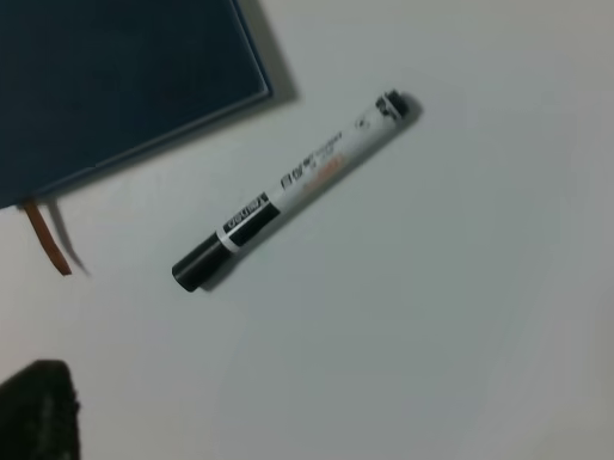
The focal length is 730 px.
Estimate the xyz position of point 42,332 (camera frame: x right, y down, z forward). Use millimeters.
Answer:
(-141, 55, 395)

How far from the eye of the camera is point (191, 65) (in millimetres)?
348

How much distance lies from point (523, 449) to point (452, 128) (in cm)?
16.1

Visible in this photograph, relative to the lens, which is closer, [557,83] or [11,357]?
[557,83]

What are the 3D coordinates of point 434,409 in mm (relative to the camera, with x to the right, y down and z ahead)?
(64, 89, 363)

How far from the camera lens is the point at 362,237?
0.36 metres

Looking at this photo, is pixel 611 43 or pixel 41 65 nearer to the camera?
pixel 611 43

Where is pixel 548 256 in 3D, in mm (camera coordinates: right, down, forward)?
(115, 13, 345)

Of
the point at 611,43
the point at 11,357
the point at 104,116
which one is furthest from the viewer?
the point at 11,357

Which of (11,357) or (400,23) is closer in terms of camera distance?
(400,23)

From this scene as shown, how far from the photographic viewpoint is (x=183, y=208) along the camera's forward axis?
37.4cm

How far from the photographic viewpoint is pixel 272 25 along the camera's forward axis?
35.6cm

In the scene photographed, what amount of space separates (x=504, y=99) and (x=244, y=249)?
147 millimetres

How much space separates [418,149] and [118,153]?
146mm

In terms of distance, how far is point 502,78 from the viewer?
340mm

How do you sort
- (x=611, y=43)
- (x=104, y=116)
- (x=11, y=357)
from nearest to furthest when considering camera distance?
(x=611, y=43) < (x=104, y=116) < (x=11, y=357)

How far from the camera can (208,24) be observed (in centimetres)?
34.5

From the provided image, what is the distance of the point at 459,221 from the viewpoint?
35.0cm

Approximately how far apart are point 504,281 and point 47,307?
0.24m

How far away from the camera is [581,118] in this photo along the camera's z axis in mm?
336

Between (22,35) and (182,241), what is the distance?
0.13 metres

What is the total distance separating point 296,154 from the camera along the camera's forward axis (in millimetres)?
361

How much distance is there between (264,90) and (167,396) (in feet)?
0.55
